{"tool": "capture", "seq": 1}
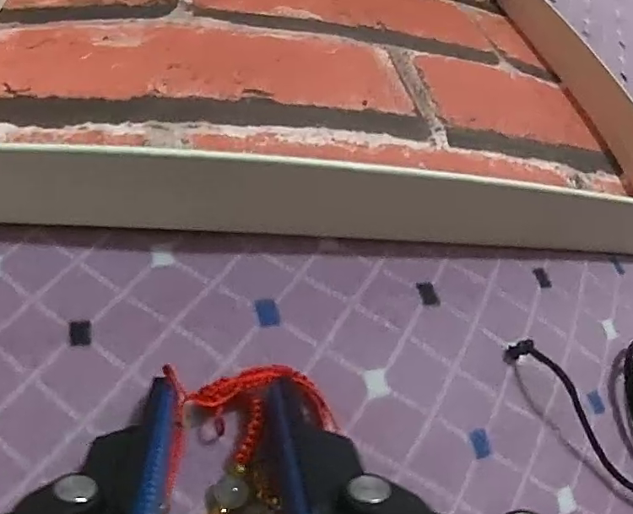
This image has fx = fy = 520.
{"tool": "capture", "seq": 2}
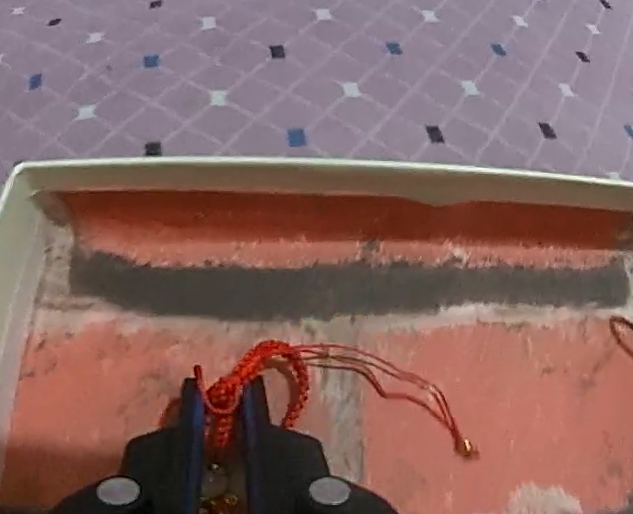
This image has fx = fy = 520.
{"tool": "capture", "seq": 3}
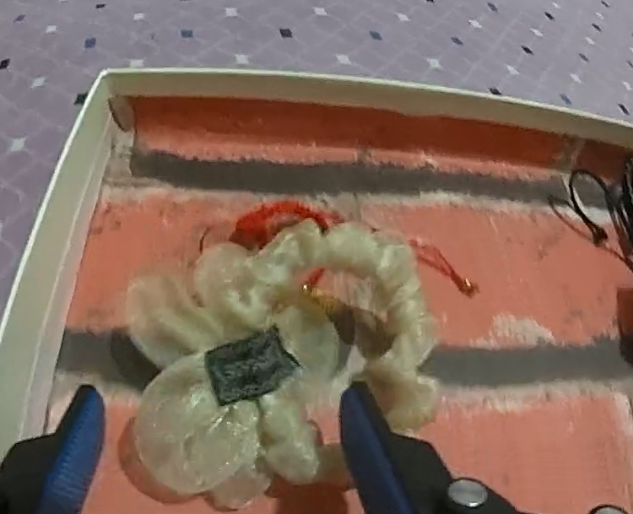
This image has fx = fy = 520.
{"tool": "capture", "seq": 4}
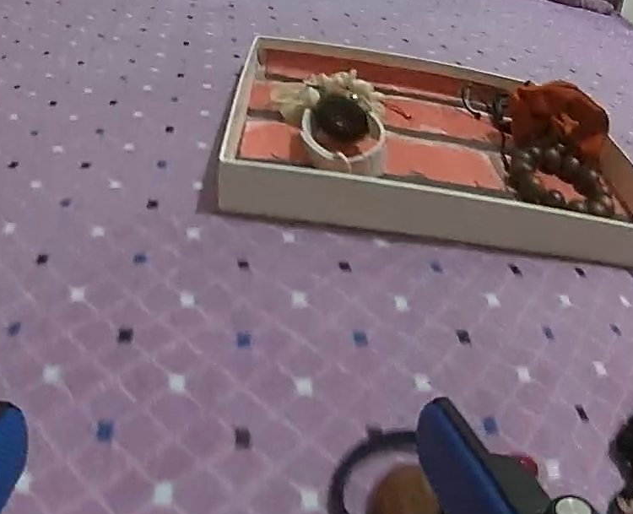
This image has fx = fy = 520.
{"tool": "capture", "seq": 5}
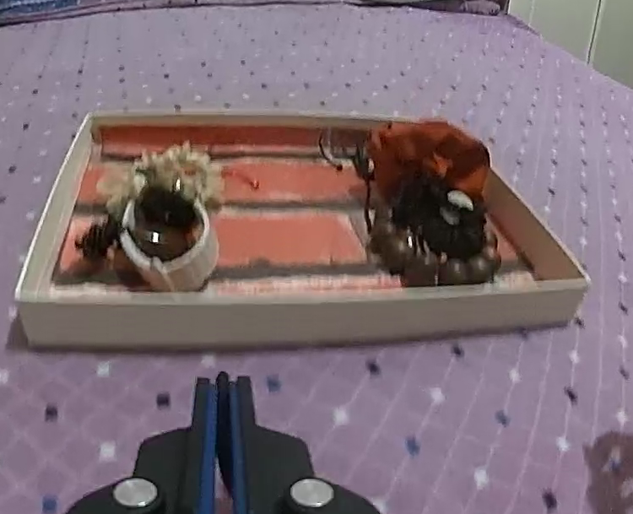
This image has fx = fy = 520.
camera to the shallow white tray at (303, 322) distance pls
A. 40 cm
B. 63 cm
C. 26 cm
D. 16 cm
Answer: C
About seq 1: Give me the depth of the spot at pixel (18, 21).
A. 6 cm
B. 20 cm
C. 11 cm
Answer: B
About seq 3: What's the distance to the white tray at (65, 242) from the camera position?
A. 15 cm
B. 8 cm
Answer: A
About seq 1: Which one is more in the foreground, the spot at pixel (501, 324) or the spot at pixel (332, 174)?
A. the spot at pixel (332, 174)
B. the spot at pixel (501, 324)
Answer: A
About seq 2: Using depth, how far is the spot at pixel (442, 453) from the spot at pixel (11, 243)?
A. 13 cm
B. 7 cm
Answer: A
